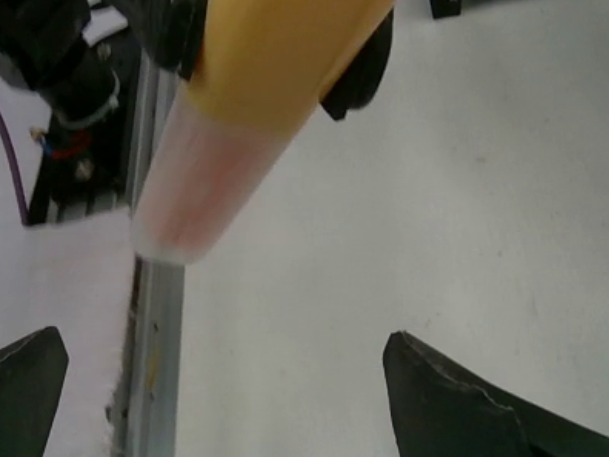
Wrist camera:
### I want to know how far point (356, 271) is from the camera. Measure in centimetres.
37.0 cm

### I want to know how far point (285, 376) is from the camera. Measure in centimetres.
34.7 cm

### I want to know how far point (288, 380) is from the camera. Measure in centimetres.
34.4 cm

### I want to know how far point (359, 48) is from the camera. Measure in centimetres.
9.1 cm

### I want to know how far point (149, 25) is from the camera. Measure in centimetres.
10.5 cm

